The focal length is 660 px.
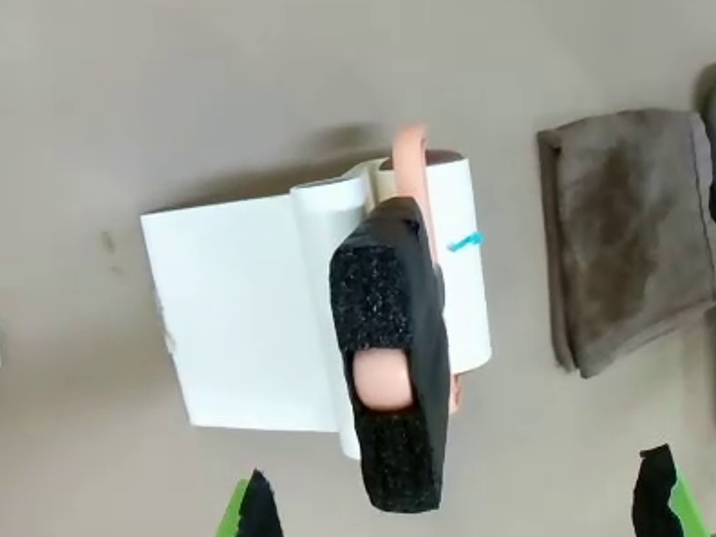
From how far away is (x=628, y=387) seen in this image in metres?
0.458

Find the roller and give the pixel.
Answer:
[400, 353]

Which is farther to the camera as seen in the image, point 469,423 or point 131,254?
point 469,423

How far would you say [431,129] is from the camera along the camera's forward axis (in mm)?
355

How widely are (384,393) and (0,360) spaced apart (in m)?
0.187

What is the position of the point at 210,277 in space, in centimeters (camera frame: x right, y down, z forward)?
(-6.3, 0.4, 27.5)

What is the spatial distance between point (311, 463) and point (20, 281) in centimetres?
17.6

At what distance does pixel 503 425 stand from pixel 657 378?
162mm

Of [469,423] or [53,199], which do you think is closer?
[53,199]

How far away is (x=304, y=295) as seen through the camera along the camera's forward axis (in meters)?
0.257

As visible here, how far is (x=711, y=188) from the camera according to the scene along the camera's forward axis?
18.93 inches

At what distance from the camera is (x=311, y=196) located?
8.99 inches

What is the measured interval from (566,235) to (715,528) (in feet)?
1.317

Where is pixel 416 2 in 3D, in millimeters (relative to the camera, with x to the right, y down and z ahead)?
(31, -148, 342)

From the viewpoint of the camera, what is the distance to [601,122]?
40.8 centimetres

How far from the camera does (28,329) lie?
0.874 ft

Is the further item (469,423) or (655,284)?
(655,284)

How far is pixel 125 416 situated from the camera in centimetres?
29.1
